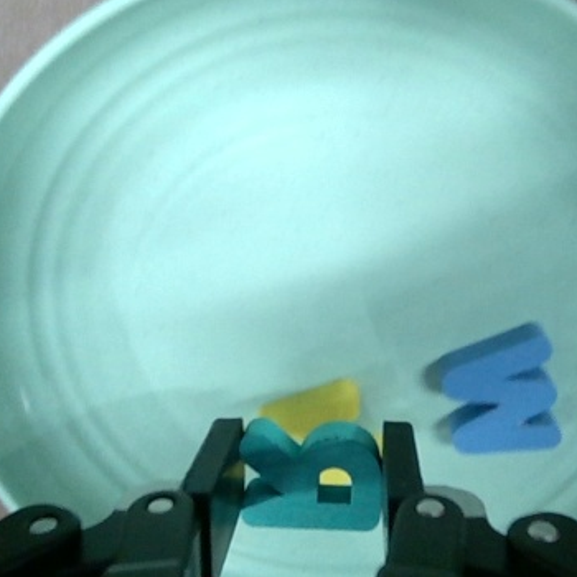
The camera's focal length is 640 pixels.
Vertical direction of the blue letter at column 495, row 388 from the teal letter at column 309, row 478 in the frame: up
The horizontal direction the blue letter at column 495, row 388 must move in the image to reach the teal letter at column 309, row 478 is left.
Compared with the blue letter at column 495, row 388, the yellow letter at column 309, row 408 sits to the left in the photo.
